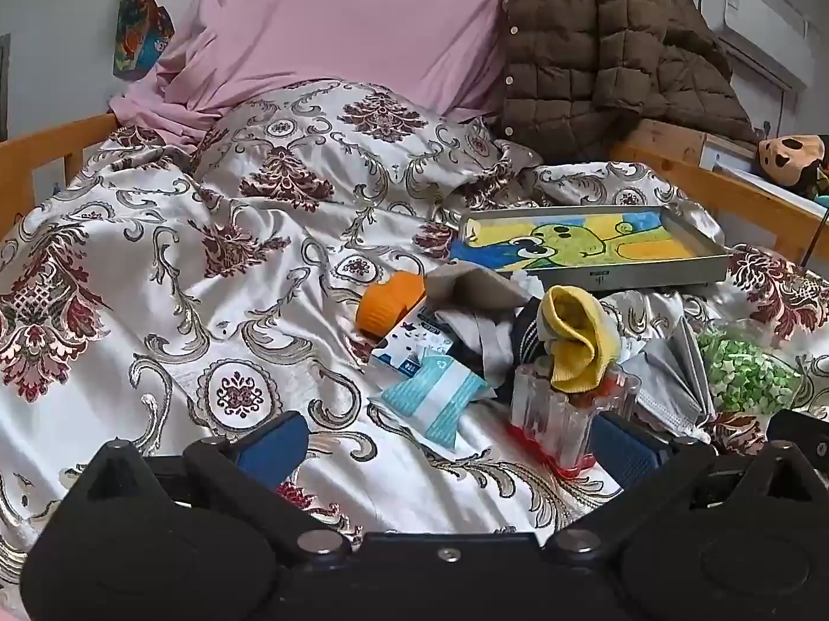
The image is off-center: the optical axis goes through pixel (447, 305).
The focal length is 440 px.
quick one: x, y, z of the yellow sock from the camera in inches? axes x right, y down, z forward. (3.3, 0.8, 11.3)
